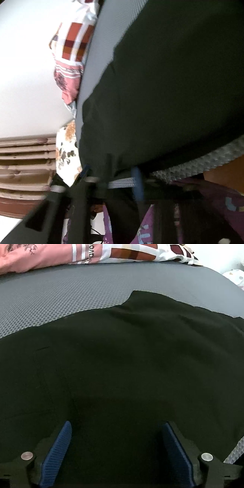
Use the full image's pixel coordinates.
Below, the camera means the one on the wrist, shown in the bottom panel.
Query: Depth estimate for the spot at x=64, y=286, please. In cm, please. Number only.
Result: 28.1
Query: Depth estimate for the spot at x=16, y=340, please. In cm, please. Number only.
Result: 14.4
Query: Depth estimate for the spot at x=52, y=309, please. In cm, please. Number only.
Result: 22.8
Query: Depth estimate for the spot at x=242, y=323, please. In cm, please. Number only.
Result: 26.8
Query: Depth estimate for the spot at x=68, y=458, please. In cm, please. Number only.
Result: 10.0
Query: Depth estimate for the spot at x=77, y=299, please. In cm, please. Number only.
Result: 25.2
